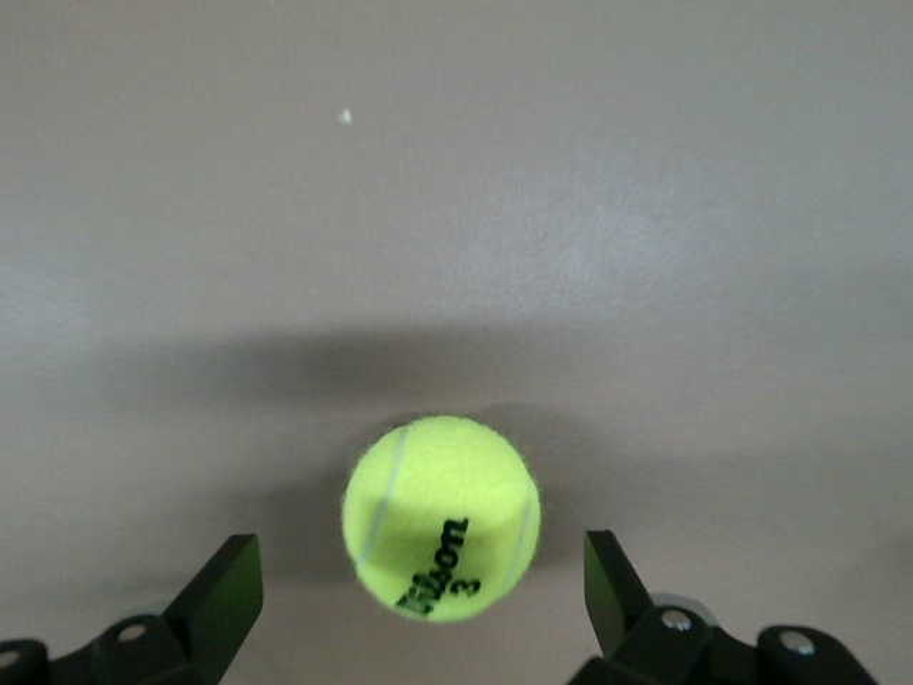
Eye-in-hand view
How far would my fingertips travel in a straight line to get to the yellow-green tennis ball? Roughly is fine.
Answer:
2cm.
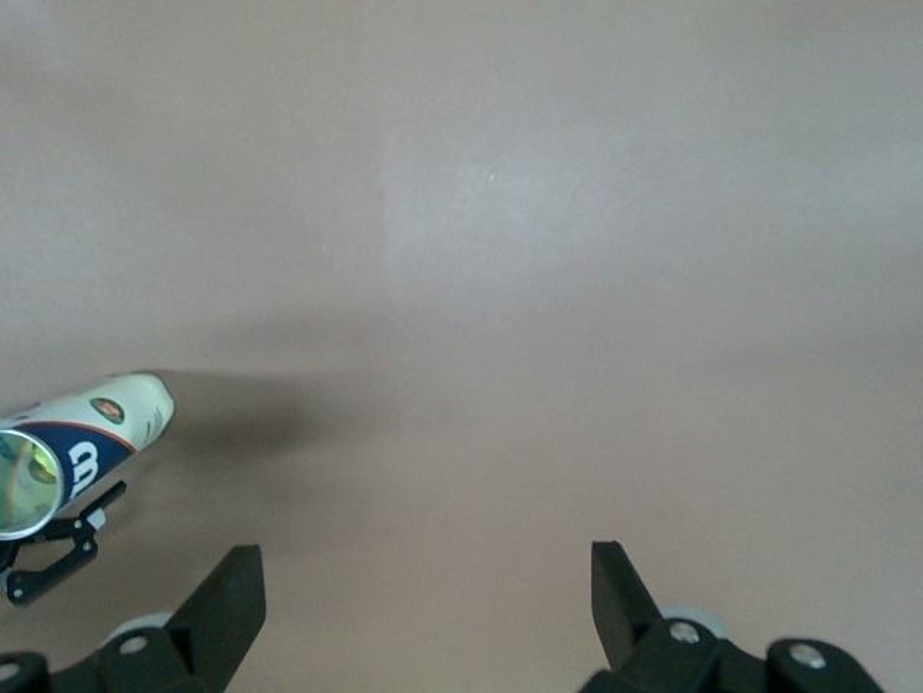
How far would my fingertips travel in a straight line to get to the tennis-ball can? Roughly is fine.
Answer:
33cm.
